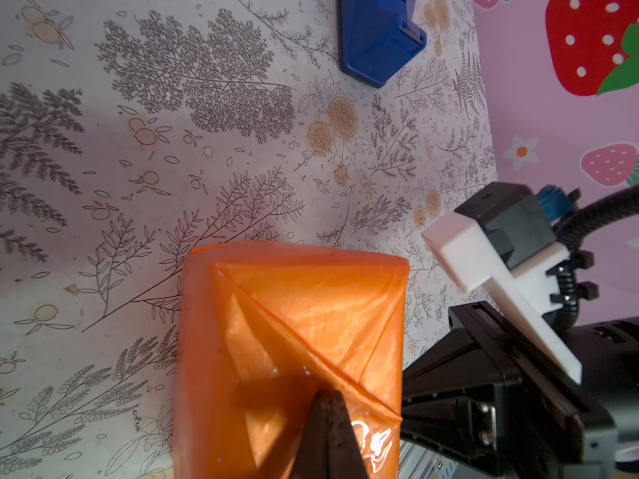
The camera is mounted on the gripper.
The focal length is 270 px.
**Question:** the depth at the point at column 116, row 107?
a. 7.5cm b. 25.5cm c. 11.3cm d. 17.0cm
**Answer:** d

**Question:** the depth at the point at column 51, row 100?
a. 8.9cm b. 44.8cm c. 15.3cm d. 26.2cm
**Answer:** c

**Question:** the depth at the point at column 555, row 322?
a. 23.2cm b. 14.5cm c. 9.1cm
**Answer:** b

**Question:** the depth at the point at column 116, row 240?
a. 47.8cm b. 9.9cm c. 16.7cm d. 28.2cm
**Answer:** c

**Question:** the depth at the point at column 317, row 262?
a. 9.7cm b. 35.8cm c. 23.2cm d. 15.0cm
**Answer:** a

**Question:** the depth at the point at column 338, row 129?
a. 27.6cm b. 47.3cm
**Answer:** a

